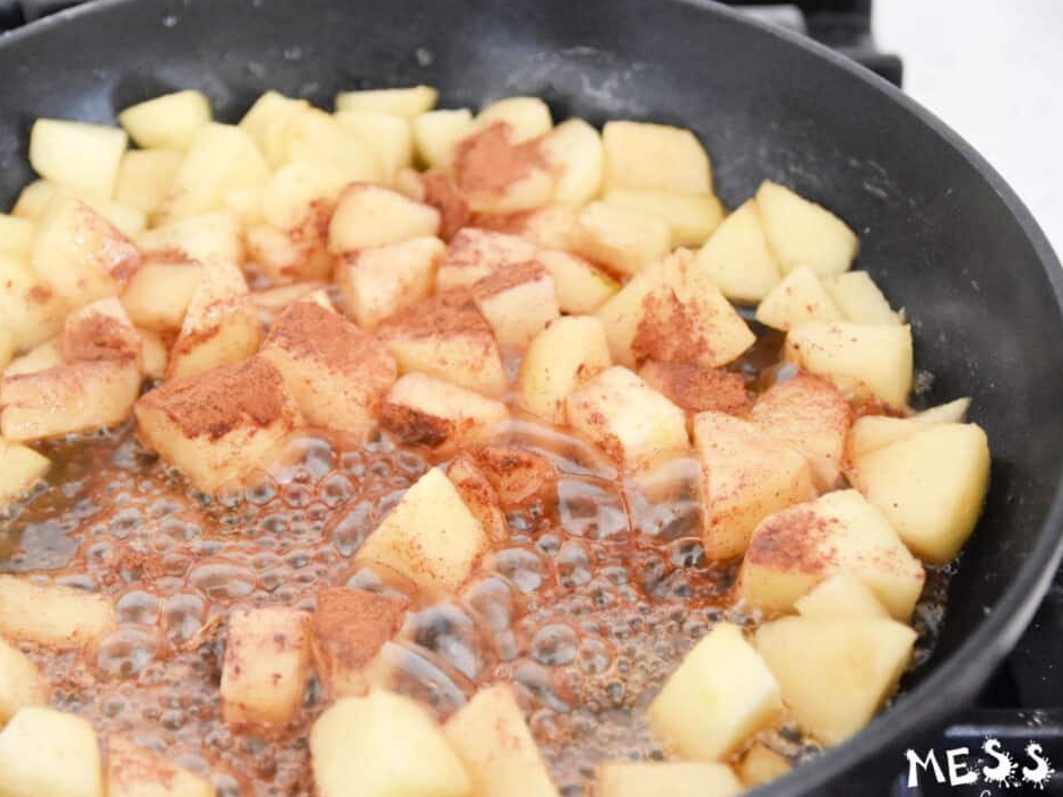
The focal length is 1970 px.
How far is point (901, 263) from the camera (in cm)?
41.1
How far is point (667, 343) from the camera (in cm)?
39.9
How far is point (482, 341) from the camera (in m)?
0.392
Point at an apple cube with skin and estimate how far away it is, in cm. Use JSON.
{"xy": [828, 555], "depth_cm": 34.9}
